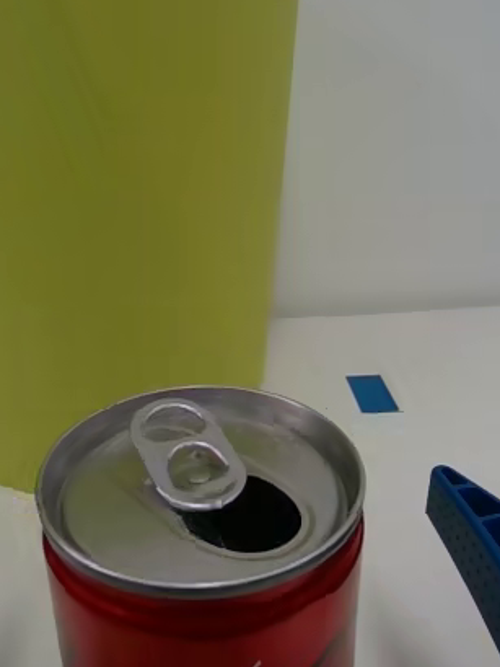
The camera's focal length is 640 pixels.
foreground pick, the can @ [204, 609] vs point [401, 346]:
The can @ [204, 609].
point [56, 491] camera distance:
3.9 in.
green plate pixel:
Green plate not visible.
